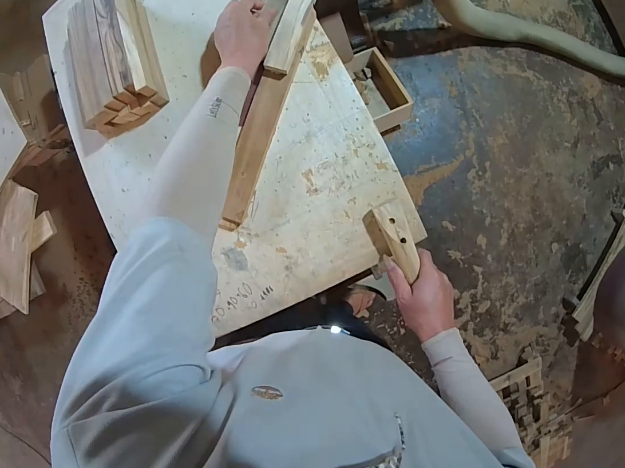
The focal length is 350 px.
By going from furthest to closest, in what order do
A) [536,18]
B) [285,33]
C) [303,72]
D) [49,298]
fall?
1. [49,298]
2. [536,18]
3. [303,72]
4. [285,33]

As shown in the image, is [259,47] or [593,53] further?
[593,53]

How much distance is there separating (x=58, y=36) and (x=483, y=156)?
162.1cm

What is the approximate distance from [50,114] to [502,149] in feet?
5.973

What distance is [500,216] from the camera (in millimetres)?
1479

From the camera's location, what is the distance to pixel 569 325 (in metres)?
1.555

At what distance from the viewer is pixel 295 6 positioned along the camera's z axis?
472 mm

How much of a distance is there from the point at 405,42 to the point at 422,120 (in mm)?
374

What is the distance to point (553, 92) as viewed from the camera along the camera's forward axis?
4.565 ft

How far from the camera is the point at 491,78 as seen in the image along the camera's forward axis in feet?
4.571

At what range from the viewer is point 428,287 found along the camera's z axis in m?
0.521

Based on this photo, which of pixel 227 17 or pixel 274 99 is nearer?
pixel 227 17

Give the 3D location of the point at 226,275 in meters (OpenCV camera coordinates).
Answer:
(-0.144, 0.071, 0.581)

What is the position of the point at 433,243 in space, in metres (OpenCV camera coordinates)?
(0.532, 0.046, 1.491)

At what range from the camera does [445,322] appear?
20.39 inches

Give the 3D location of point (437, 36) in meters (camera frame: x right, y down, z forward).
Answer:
(0.588, -0.902, 1.373)

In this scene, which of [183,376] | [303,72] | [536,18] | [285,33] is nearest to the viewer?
[183,376]

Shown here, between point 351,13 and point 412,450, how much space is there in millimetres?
1339

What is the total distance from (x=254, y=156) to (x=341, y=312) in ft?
3.434

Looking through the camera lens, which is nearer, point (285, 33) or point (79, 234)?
point (285, 33)

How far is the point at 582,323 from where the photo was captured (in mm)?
1423

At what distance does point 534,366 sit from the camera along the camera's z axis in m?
1.468

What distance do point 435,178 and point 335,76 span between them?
1.074 meters
